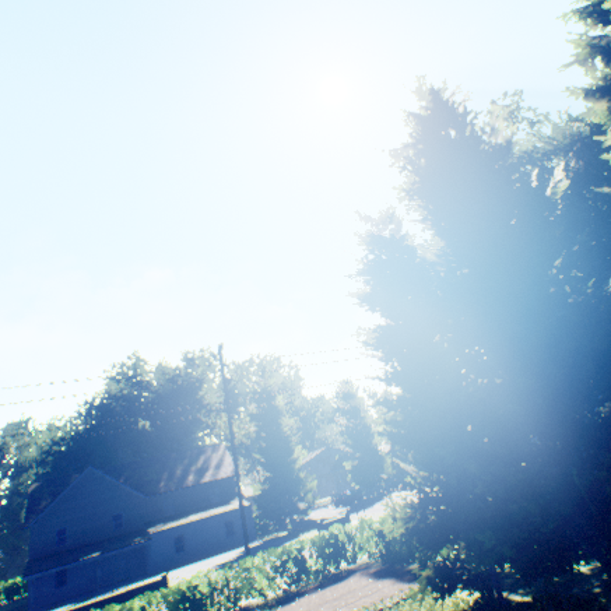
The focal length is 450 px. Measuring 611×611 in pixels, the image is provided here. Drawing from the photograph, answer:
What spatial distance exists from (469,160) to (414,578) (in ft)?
50.1

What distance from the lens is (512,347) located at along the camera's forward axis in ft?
31.4

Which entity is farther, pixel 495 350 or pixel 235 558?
pixel 235 558

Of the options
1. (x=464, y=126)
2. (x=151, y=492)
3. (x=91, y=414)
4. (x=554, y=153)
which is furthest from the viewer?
(x=91, y=414)

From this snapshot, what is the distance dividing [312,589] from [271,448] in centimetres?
2913

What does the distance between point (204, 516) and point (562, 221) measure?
1740 inches

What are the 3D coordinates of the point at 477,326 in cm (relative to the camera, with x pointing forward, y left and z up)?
(1031, -407, -46)

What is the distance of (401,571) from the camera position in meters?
19.1

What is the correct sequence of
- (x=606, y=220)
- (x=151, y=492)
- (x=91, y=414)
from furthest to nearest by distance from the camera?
1. (x=91, y=414)
2. (x=151, y=492)
3. (x=606, y=220)

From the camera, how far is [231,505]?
52.7 m

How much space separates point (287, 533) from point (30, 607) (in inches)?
937

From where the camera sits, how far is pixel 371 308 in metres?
14.4

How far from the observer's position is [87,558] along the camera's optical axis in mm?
45243

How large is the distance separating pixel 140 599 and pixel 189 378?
55198 millimetres

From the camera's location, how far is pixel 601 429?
10090 millimetres

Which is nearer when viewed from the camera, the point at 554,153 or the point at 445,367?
the point at 445,367

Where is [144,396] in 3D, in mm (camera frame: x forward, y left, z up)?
(74366, 24639, -13619)

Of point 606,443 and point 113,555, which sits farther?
point 113,555

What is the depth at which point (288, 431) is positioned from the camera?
49243mm

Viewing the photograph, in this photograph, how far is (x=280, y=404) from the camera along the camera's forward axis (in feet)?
169

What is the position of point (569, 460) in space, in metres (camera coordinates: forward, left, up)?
(9.70, -5.79, -3.34)

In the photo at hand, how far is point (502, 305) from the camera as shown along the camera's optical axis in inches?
383

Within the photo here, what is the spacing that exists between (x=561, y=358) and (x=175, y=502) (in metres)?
53.1
